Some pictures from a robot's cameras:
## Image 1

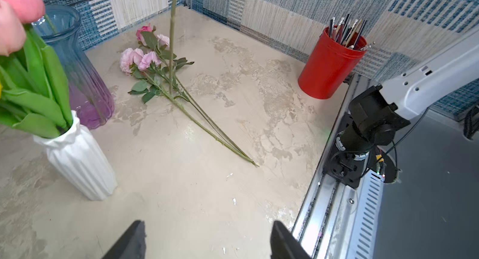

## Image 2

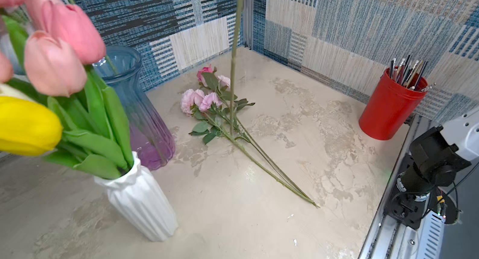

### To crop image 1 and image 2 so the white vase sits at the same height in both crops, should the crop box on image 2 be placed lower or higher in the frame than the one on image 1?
lower

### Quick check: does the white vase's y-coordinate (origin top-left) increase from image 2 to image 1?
no

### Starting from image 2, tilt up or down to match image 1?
down

